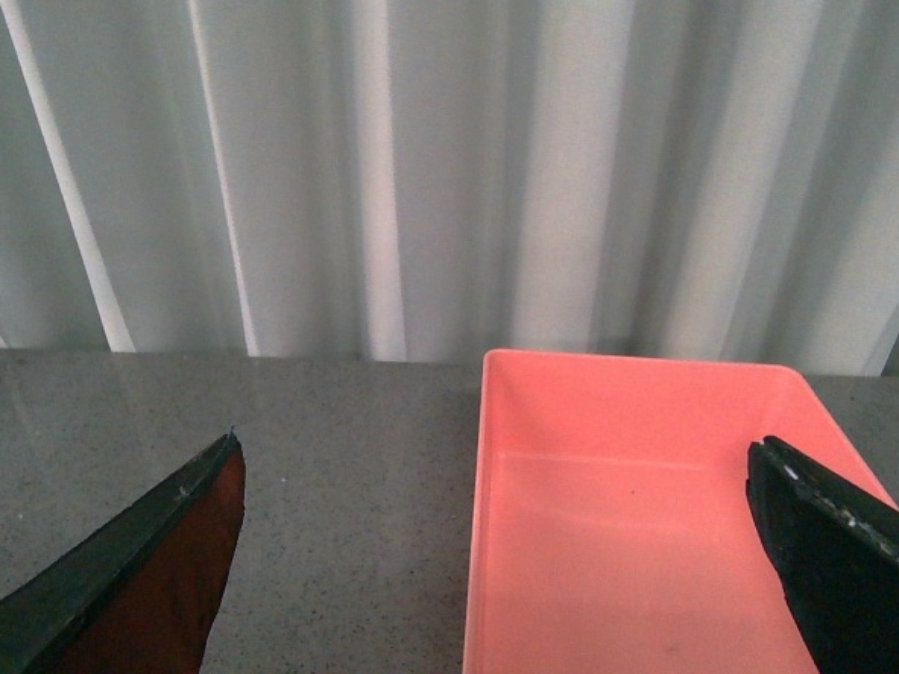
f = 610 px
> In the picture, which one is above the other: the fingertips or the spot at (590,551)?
the fingertips
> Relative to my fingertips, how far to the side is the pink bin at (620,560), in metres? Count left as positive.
-0.125
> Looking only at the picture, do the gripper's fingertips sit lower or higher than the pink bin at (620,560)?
higher
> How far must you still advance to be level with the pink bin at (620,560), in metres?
0.215
